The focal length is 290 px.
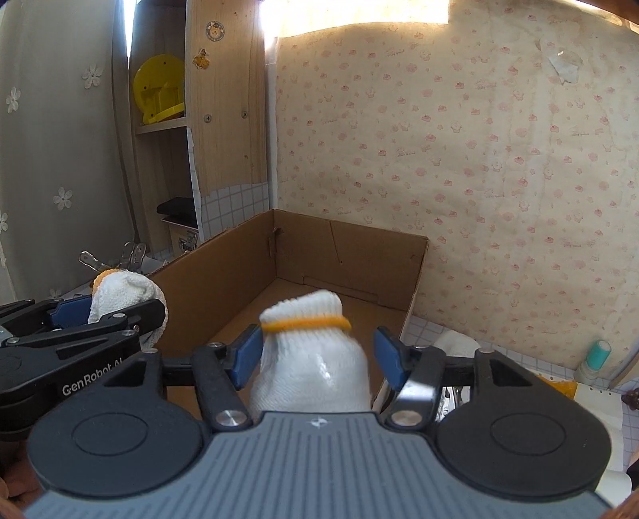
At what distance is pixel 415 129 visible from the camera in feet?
0.97

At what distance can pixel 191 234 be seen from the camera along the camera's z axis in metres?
0.46

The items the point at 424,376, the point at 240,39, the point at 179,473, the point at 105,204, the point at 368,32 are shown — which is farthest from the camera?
the point at 105,204

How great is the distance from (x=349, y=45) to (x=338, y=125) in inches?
4.27

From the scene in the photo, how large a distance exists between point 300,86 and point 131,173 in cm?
33.8

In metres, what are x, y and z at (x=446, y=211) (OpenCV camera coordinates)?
(0.145, -0.057, 0.320)

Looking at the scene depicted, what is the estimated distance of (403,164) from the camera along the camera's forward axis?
32.5 centimetres

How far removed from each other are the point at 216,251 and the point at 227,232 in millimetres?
28

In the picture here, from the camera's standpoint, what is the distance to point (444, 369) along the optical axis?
0.08 meters

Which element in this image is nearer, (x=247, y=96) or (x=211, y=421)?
(x=211, y=421)

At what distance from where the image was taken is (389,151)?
327mm

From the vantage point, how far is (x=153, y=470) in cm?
3.6

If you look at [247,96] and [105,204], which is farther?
[105,204]

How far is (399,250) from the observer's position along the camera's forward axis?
1.195 feet

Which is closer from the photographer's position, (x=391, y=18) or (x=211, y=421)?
(x=211, y=421)

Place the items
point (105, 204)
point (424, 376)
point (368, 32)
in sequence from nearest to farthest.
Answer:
point (424, 376) → point (368, 32) → point (105, 204)

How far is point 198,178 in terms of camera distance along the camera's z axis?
0.34 m

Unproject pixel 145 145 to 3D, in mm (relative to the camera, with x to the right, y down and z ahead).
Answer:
(-313, -206, 441)

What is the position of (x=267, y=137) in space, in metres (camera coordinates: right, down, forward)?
(-0.080, -0.185, 0.420)

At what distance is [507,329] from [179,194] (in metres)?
0.60

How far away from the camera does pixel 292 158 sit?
41.1 centimetres

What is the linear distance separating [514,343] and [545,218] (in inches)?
6.92

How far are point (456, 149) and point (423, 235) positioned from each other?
114 mm
